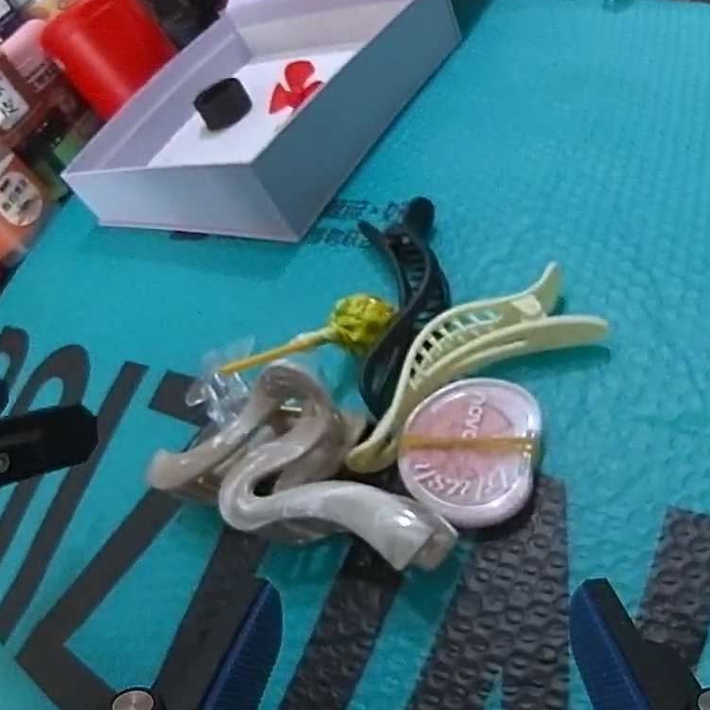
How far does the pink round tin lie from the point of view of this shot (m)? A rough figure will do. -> 0.20
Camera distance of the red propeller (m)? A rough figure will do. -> 0.32
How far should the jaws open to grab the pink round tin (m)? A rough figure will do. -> 0.05
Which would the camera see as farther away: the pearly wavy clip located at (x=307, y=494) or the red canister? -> red canister
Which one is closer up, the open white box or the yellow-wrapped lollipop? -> yellow-wrapped lollipop
